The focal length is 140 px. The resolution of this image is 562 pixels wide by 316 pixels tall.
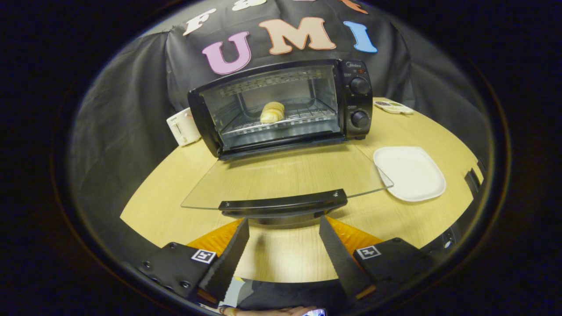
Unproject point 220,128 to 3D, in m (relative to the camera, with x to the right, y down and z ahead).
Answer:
(-0.138, -0.086, 0.278)

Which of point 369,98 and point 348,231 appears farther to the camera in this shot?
point 369,98

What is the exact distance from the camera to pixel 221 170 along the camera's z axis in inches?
12.28

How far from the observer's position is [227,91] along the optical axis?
0.28 meters

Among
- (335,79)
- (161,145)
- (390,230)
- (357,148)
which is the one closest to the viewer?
(390,230)

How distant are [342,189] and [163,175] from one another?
518 mm

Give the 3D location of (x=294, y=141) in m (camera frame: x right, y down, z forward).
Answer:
(0.021, -0.051, 0.292)

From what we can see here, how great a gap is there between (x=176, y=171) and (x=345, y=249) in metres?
0.47

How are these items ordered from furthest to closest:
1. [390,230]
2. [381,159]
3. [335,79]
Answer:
[381,159], [335,79], [390,230]

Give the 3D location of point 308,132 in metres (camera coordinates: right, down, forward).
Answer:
(0.052, -0.080, 0.309)

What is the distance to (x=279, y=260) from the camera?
127mm

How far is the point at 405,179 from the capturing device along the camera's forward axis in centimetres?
17.9

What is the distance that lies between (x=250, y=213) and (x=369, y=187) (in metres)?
0.18

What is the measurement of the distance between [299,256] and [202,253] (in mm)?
111

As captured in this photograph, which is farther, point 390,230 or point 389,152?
point 389,152

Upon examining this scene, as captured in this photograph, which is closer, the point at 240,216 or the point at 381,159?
the point at 240,216

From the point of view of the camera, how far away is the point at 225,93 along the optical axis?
27.9 centimetres

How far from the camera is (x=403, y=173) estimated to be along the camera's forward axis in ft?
0.62

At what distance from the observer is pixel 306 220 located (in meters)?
0.17

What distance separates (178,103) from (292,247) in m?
1.11

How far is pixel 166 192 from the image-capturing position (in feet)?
0.90

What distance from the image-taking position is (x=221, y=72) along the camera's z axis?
0.59 meters

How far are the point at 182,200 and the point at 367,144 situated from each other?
1.423 ft
